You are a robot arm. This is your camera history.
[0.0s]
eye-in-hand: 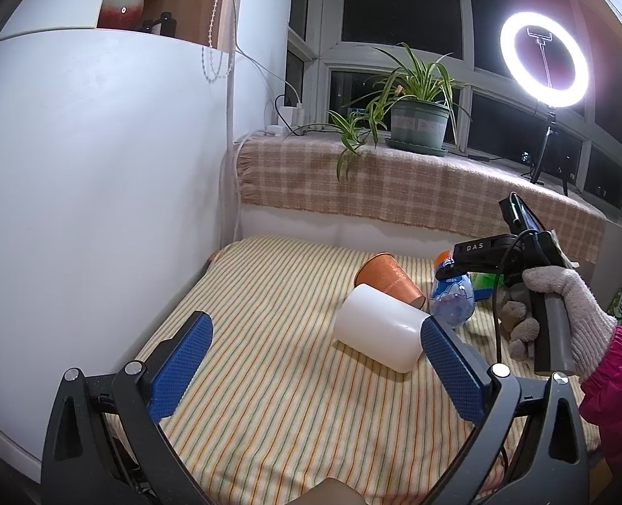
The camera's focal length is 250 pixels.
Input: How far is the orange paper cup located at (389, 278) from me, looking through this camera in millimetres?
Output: It's 312 mm away.
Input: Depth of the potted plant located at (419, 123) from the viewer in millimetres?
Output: The depth is 440 mm.
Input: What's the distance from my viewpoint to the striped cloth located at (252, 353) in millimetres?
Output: It's roughly 267 mm from the lens.
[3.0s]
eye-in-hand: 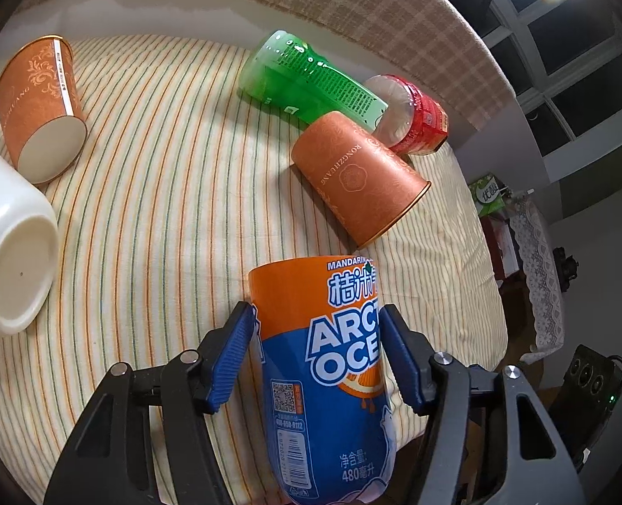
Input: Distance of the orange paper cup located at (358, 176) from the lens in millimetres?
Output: It's 146 mm away.
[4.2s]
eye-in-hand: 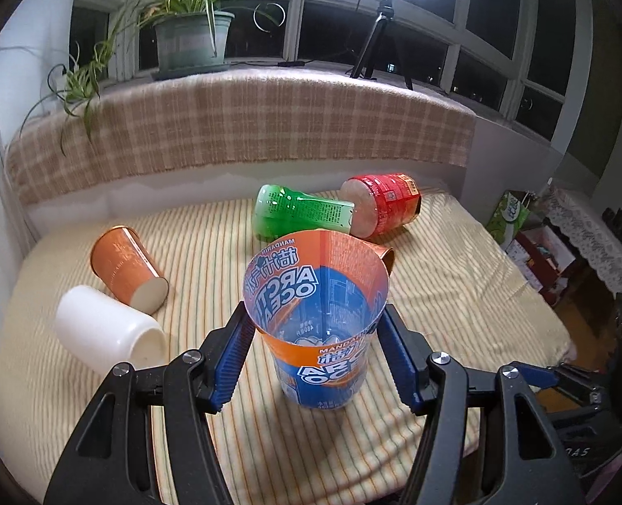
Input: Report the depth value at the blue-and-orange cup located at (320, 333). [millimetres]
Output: Its depth is about 158 mm.
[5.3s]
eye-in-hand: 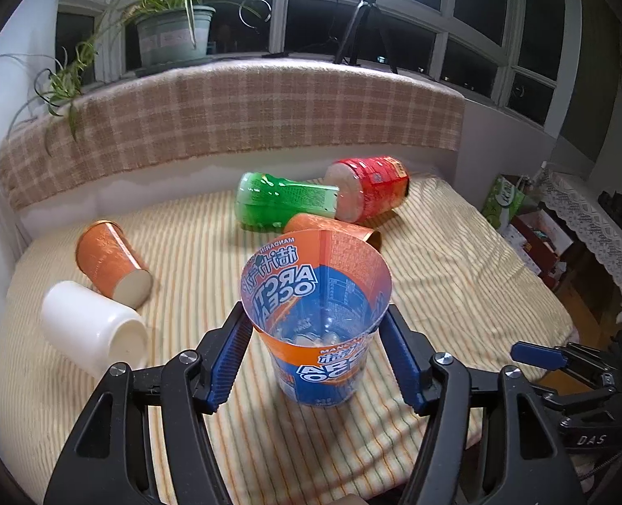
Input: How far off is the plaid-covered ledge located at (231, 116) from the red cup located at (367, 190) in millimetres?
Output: It's about 210 mm.
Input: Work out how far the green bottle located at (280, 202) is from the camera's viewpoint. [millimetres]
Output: Around 276 mm.
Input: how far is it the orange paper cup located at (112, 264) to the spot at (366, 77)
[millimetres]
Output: It's about 410 mm.
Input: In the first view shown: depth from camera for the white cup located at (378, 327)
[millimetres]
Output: 236 mm from the camera.
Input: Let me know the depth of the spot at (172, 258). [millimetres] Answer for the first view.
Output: 374 mm.
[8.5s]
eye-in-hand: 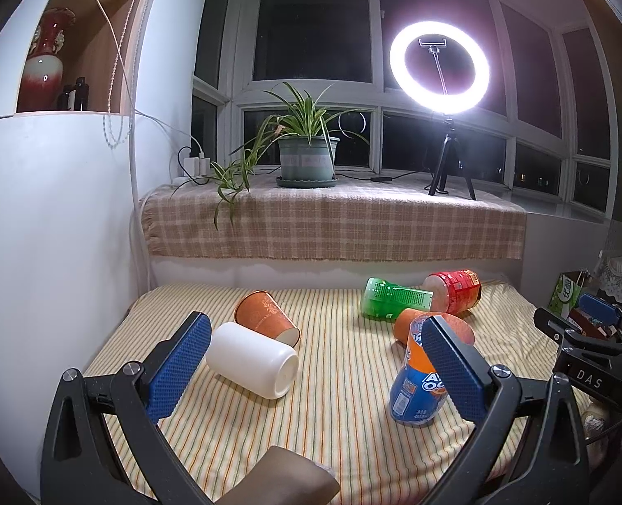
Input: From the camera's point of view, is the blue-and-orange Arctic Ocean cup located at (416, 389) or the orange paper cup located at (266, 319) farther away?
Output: That's the orange paper cup.
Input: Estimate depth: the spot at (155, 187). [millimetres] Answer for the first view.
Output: 308 mm from the camera.
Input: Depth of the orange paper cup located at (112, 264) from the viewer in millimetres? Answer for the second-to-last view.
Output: Maybe 182 mm.
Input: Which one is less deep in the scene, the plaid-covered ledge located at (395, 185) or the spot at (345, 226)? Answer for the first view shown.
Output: The plaid-covered ledge located at (395, 185), it seems.
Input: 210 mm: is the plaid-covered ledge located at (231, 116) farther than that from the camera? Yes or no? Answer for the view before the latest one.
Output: Yes.
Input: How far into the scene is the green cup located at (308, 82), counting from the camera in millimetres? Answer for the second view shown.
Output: Roughly 159 mm.
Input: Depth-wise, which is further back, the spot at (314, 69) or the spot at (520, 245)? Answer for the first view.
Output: The spot at (314, 69), I'd say.
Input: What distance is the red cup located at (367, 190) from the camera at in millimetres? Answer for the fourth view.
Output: Maybe 280 mm.
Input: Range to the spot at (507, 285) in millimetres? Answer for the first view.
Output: Depth: 208 mm.
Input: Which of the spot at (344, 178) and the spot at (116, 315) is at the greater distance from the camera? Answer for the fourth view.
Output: The spot at (344, 178), I'd say.
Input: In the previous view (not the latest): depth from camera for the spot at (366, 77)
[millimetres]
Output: Looks like 314 mm.
